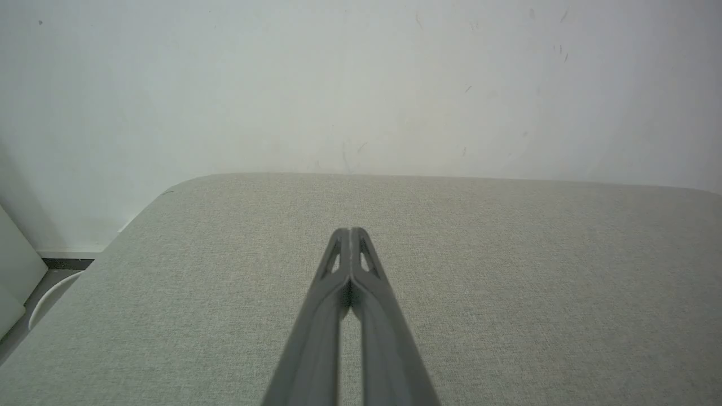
Question: Give me the range from the camera to the spot at column 596, row 274. [inches] Tell me briefly.
Answer: The depth is 10.3 inches.

Question: What's the depth to the spot at column 297, row 101? [inches] Tell me briefly.
Answer: I'd estimate 21.1 inches.

Question: Estimate depth: the spot at column 559, row 225. [inches] Tell me briefly.
Answer: About 13.1 inches.

